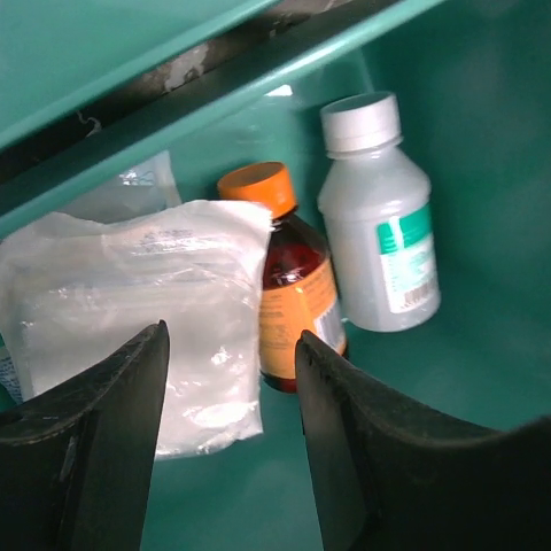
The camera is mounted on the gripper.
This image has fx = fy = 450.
If I add a logo on one half, which half makes it overlap the white packet located at <74, 286>, left or right?
[a] right [b] left
b
To widen the gap between the white bottle located at <374, 195> and the white packet located at <74, 286> by moving only the white bottle located at <374, 195>, should it be shoved left or right in the image?
[a] right [b] left
a
In a Ken Burns effect going from the orange cap located at <262, 183> to the white bottle located at <374, 195>, does the view drift left or right?
[a] right [b] left
a
